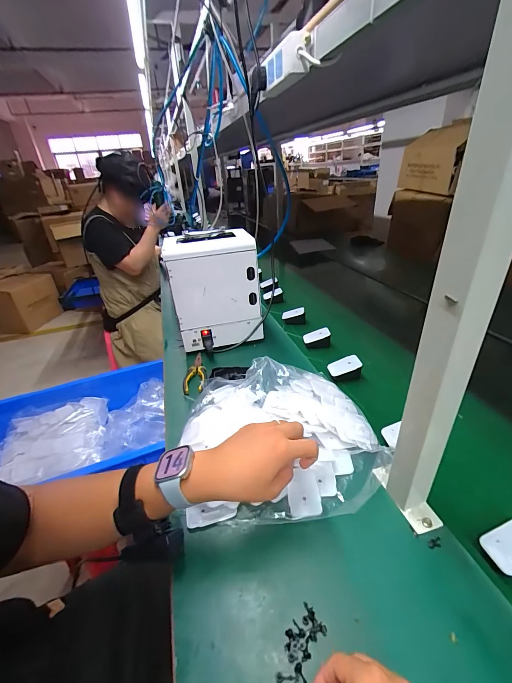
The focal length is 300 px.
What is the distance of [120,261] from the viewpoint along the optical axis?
1329 mm

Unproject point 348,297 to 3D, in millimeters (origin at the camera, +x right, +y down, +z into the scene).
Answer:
(776, -371, 2532)

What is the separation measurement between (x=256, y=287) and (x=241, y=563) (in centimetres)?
55.3

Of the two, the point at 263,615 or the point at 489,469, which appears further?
the point at 489,469

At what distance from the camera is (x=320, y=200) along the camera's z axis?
192.6cm

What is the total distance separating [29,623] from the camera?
1.334 ft

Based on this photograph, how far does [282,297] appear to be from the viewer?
42.60 inches

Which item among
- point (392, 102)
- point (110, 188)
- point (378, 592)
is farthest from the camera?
point (110, 188)

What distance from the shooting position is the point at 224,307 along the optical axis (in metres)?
0.764

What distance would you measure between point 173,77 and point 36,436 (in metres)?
2.425

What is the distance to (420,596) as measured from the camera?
0.330m

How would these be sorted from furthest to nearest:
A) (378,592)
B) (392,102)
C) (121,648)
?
(392,102)
(121,648)
(378,592)

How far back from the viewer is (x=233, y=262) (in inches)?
27.92

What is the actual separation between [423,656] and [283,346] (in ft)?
2.031

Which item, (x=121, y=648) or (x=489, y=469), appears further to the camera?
(x=489, y=469)

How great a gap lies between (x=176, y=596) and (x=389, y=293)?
8.066 ft

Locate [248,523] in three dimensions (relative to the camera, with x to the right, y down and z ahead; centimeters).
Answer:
(-1.0, 24.5, 40.9)

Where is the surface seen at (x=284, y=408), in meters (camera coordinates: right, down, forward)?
(0.050, 0.117, 0.535)

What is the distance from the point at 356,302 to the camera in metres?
2.524

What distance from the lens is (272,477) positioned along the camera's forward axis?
0.344 meters

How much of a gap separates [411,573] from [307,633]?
0.449ft

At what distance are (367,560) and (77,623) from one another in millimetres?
404

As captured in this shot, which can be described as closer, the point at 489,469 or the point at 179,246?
the point at 489,469
